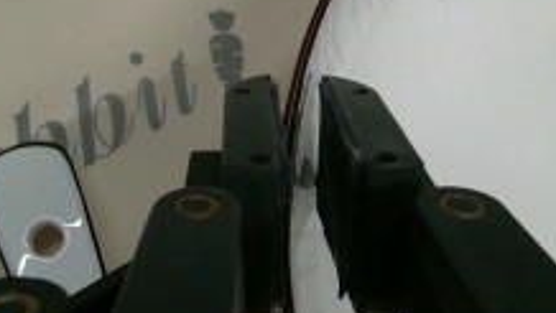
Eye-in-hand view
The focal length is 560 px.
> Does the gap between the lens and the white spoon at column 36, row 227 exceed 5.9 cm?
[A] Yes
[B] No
[A]
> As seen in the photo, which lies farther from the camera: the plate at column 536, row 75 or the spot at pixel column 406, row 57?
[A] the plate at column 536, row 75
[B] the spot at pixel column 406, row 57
[A]
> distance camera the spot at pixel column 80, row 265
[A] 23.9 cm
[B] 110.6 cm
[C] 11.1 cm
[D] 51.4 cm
[C]
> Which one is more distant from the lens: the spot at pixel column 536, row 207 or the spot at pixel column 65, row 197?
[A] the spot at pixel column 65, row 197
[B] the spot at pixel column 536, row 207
[B]
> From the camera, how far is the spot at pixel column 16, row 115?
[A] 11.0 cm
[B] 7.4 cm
[A]
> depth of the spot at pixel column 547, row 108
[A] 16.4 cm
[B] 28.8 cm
[A]
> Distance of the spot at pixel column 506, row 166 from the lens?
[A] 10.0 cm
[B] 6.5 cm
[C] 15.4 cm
[C]
